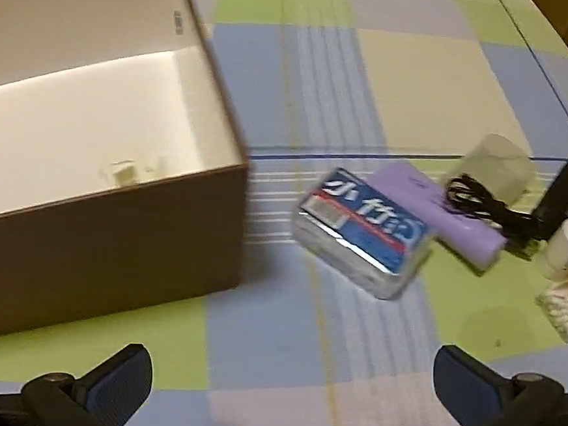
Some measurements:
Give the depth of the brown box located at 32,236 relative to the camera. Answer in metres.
Around 0.191 m.
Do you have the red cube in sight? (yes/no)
No.
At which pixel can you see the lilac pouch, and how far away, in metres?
442,217, 0.324 m
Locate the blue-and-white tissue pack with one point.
364,230
